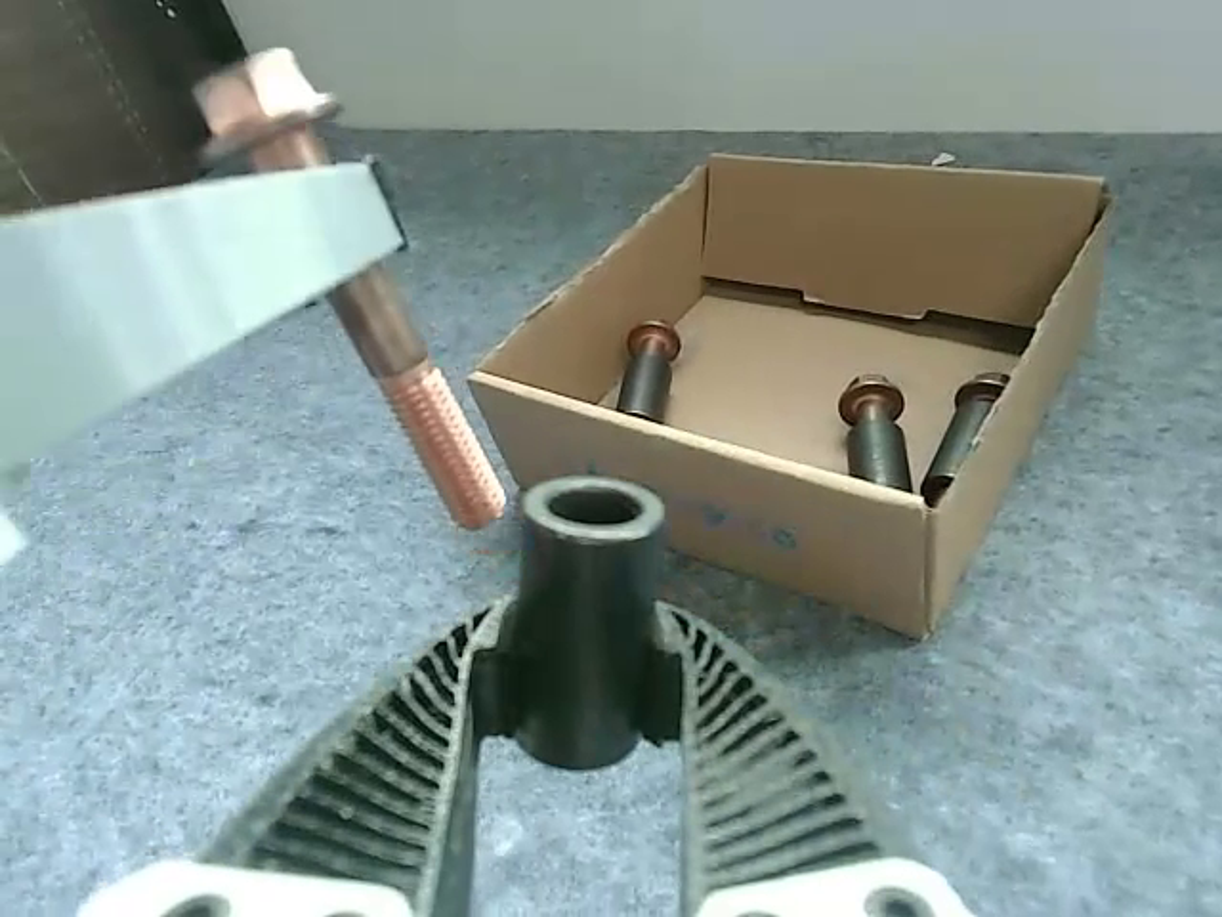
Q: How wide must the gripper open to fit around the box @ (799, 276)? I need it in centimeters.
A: It measures about 15.9 cm.
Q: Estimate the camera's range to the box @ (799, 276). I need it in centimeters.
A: The depth is 34.1 cm.
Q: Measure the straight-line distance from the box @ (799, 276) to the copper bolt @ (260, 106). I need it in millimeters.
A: Roughly 256 mm in a straight line.
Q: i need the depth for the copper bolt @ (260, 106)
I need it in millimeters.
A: 114 mm.
